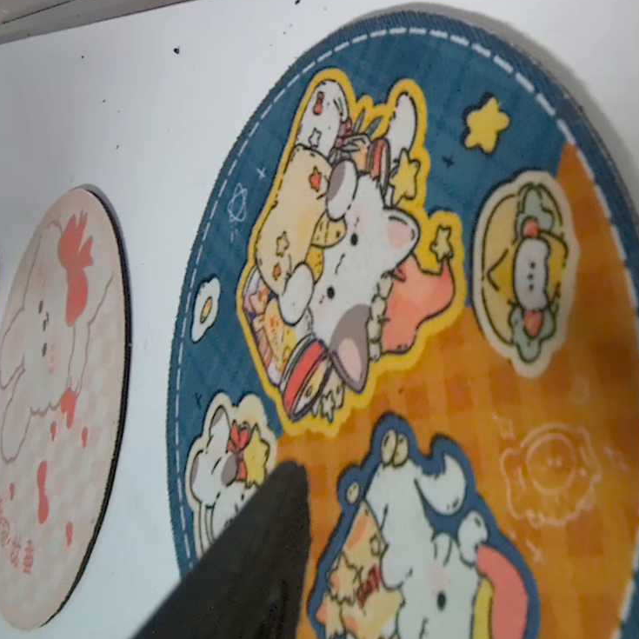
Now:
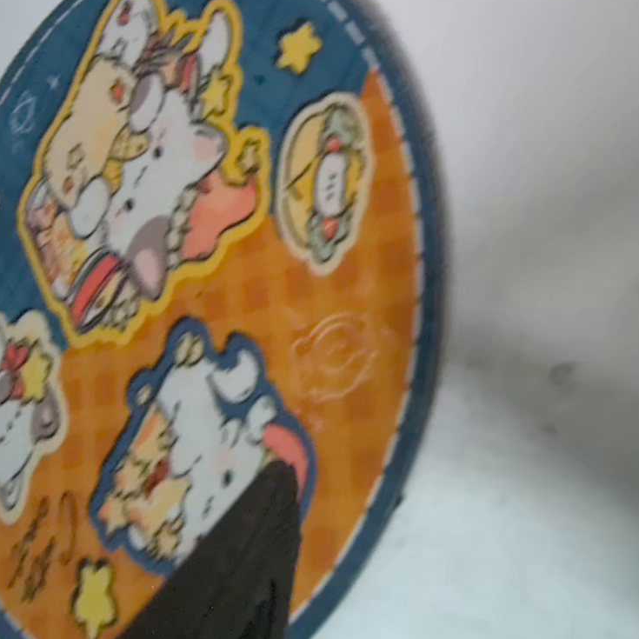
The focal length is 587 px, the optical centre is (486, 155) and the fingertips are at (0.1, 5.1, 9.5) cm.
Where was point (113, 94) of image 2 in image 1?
[312, 182]
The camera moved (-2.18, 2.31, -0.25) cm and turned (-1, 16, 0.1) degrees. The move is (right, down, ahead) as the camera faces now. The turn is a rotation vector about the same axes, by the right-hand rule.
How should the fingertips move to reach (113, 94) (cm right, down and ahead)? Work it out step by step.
In image 1: (312, 182)
Lens distortion: small
Without the rotation = (312, 182) rotated by (1, -16, -0.1) degrees = (112, 175)
Shift in y = 175 − 94 = 81 px
Pixels from centre = 175 − 155 = 20 px
Depth = (focal length × move down − pixels from centre × move ahead) / shift = (587 × 2.31 − 20 × (-0.25)) / 81 = (1355.97 − (-5)) / 81 = 1360.97 / 81 = 16.8 cm
Right of the camera = (x − centre x) × depth / focal length = (113 − 486) × 16.8 / 587 = -10.7 cm
Down from the camera = (y − centre y) × depth / focal length = (94 − 155) × 16.8 / 587 = -1.7 cm
From the fingertips = (right, down, depth) − fingertips = (-10.7, -1.7, 16.8) − (0.1, 5.1, 9.5) = (-10.8, -6.8, 7.3) cm
Between the fingers? no
